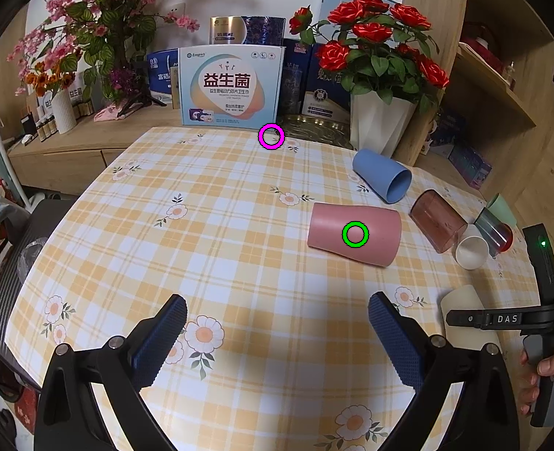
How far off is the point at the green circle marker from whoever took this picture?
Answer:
Around 9.4 inches
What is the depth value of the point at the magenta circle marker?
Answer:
Around 19.5 inches
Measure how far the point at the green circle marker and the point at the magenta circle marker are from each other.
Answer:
Around 13.7 inches
